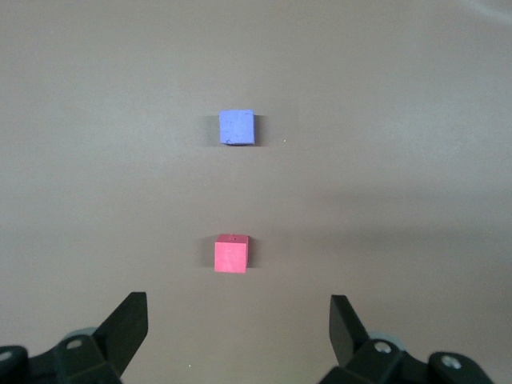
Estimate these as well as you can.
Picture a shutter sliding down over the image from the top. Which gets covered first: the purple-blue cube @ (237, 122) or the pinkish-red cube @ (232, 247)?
The purple-blue cube
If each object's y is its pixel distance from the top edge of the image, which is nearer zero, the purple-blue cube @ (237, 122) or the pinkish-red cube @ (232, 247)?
The purple-blue cube
